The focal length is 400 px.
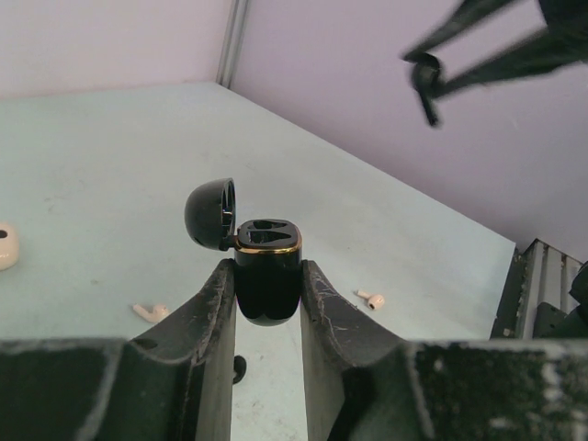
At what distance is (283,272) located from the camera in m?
0.124

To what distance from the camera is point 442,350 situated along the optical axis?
35 mm

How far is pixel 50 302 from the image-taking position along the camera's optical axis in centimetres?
31.2

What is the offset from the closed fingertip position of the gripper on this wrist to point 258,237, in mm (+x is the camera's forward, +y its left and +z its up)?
(-19, 4, 12)

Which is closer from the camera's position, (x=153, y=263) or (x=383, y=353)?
(x=383, y=353)

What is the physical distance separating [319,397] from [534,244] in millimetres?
742

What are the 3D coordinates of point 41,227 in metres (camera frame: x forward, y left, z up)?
(0.376, 0.248, -0.007)

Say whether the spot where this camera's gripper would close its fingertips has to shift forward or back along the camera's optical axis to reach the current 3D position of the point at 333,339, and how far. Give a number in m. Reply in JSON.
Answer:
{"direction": "back", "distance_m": 0.070}

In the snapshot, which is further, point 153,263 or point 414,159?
point 414,159

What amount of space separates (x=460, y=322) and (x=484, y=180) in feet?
1.159

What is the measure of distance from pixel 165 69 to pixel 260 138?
0.256 m

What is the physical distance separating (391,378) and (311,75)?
32.96 inches

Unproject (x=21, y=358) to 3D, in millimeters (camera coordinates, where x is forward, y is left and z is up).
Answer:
(32, 23, -12)

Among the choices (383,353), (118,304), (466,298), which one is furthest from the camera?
(466,298)

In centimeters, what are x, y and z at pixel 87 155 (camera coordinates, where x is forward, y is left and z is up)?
(49.9, 26.7, 8.4)

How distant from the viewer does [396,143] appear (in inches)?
30.54

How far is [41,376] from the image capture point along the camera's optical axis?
0.104 feet

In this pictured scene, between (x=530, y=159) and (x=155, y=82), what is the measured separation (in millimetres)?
697

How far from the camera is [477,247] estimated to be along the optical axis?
62.1 centimetres

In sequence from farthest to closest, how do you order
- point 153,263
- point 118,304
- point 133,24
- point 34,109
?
point 133,24, point 34,109, point 153,263, point 118,304

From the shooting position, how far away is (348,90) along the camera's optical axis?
0.789 m

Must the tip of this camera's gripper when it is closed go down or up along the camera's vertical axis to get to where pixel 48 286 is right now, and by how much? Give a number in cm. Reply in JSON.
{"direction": "down", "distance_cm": 3.8}

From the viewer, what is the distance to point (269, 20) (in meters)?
0.827

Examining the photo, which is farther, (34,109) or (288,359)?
(34,109)

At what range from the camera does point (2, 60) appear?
1.736 feet

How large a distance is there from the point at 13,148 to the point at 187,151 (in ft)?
0.727

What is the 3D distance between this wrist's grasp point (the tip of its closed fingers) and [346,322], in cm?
6.3
